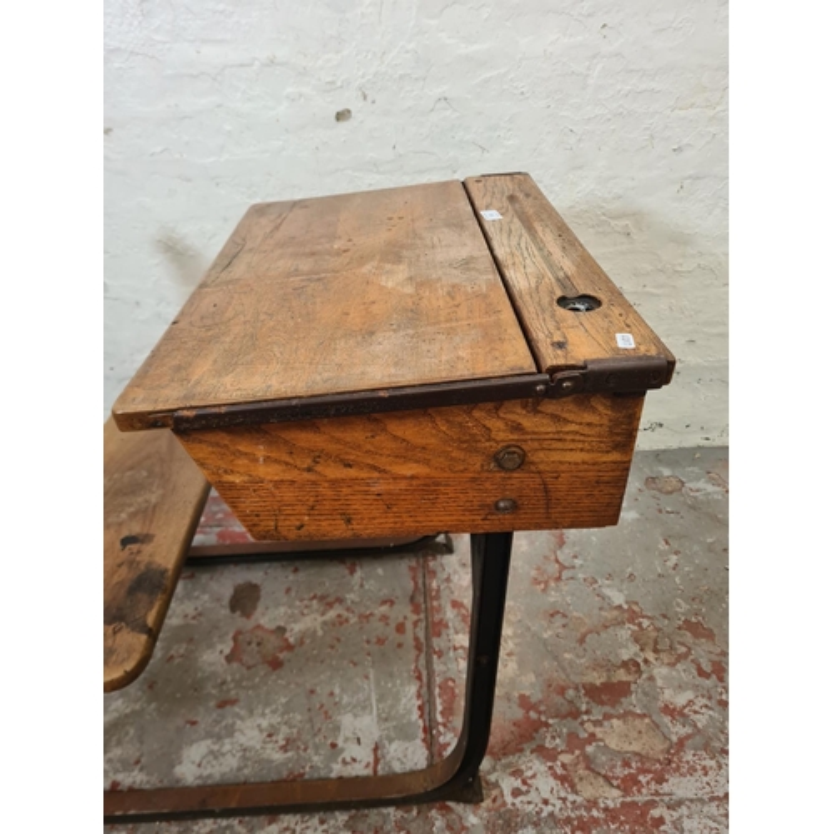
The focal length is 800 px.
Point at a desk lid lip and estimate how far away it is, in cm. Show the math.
Position in the image: (419, 396)
Edge pixels: (119, 426), (669, 371)
Size in the image = sqrt((669 - 119)^2 + (426 - 371)^2) = 553 px
Physical size: about 45.4 cm
Distance from the camera = focal length * physical size / size in the image = 800 * 45.4 / 553 = 65.7 cm
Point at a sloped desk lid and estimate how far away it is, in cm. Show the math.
Position in the image: (394, 314)
Edge pixels: (154, 349), (614, 289)
Size in the image = sqrt((614 - 154)^2 + (349 - 289)^2) = 464 px
Physical size: about 45.0 cm
Distance from the camera = focal length * physical size / size in the image = 800 * 45.0 / 464 = 77.6 cm
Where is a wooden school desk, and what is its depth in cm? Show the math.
Position in the image: (376, 424)
Edge pixels: (105, 814), (566, 229)
Size in the image = sqrt((566 - 105)^2 + (814 - 229)^2) = 745 px
Physical size: about 69.8 cm
Distance from the camera = focal length * physical size / size in the image = 800 * 69.8 / 745 = 75.0 cm
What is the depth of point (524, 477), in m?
0.725
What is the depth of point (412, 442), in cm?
69.9
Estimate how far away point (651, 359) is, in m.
0.650
